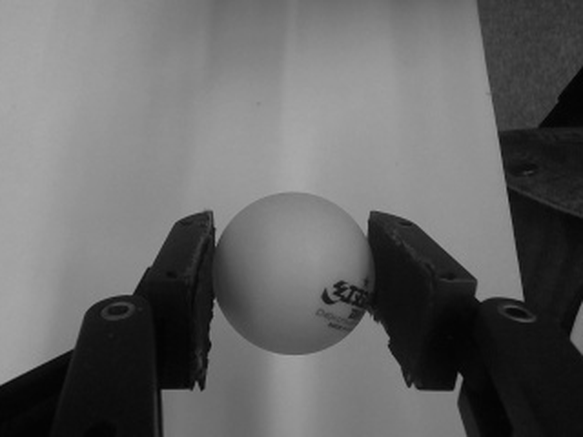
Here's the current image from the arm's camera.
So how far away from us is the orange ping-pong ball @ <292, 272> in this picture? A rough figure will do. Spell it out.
Eight centimetres.
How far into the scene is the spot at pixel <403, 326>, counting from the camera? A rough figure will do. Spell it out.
Eight centimetres.
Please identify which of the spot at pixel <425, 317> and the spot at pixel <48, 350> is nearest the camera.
The spot at pixel <425, 317>.
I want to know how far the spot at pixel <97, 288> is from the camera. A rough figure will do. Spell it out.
Eighteen centimetres.
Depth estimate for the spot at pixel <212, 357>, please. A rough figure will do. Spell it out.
Eighteen centimetres.
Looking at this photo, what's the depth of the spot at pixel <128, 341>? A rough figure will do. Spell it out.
Six centimetres.
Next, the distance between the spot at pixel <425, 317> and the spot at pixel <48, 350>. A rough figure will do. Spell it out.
Eighteen centimetres.
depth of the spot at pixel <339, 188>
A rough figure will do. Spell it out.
Twenty centimetres.
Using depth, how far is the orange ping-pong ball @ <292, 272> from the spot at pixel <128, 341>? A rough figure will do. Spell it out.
Three centimetres.
